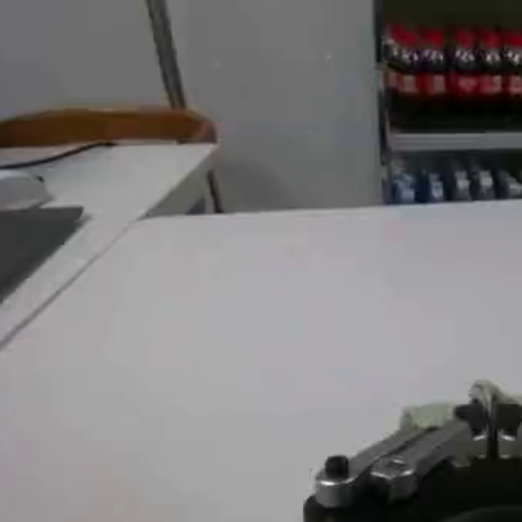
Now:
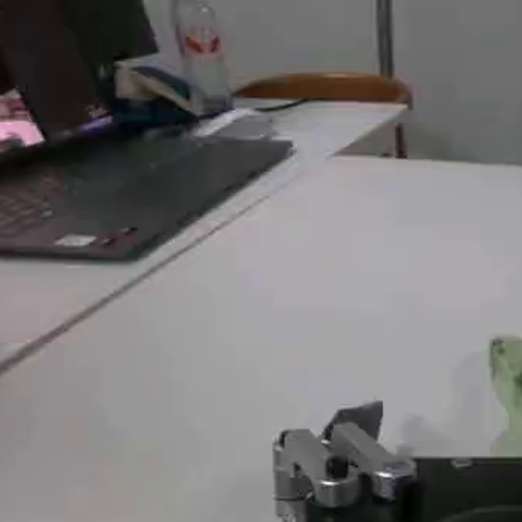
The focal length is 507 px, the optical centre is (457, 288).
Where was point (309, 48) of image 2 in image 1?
[70, 76]
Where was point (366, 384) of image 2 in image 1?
[270, 521]
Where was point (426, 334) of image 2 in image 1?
[321, 435]
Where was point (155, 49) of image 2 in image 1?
out of view
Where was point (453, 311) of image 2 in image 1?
[343, 398]
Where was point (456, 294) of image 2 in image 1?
[340, 376]
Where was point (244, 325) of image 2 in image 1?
[81, 481]
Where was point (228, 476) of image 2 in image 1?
out of view
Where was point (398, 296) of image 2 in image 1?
[275, 392]
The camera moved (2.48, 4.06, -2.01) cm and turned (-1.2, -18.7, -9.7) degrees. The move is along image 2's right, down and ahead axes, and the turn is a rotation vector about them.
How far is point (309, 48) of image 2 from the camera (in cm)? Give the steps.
In image 1: (70, 76)
Lens distortion: small
Without the rotation = (70, 76) rotated by (1.2, 18.7, 9.7) degrees = (317, 56)
Shift in x = 317 - 309 = 8 px, too small to triangulate
Estimated depth ≈ 187.5 cm
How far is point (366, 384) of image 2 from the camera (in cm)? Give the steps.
In image 1: (270, 521)
Lens distortion: small
Without the rotation = (270, 521) rotated by (1.2, 18.7, 9.7) degrees = (411, 474)
Shift in y = 474 - 384 = 90 px
Pixels from centre = 474 - 288 = 186 px
Depth = (focal length · move down - pixels from centre · move ahead) / shift = (507 · 4.06 - 186 · (-2.01)) / 90 = (2058.42 - (-373.86)) / 90 = 2432.28 / 90 = 27.0 cm
